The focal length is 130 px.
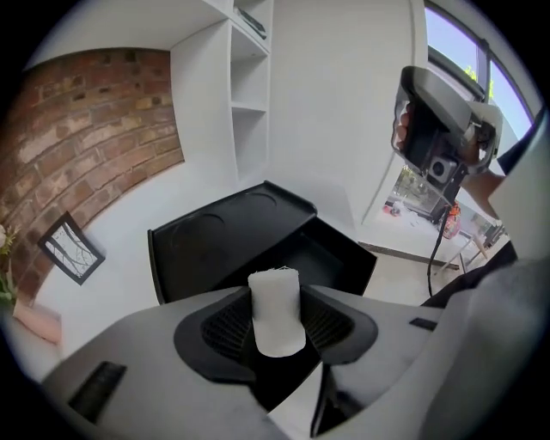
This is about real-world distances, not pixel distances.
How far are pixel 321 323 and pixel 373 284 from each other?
1.181 metres

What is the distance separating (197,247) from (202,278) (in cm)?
4.6

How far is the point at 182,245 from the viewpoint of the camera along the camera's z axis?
0.158m

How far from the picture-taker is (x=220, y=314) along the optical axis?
6.8 centimetres

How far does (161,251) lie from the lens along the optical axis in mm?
145

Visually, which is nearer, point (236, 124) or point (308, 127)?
point (236, 124)

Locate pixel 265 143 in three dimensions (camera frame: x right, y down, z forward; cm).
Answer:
(-5.3, -36.5, 56.8)

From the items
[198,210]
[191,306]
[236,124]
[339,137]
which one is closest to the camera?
[191,306]

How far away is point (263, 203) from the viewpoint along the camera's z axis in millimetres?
235

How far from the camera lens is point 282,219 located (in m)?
0.206

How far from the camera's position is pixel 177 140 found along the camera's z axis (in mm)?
424

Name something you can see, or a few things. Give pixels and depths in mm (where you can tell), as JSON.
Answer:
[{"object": "white table", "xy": [130, 198]}, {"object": "box", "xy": [338, 259], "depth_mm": 218}]

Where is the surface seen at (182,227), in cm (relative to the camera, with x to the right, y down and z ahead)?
(-14.9, 1.2, 18.1)

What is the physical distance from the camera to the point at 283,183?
0.491 meters

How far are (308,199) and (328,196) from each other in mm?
84

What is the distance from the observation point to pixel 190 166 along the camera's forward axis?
1.408ft

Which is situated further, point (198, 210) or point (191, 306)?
point (198, 210)

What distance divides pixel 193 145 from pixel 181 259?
1.356 ft
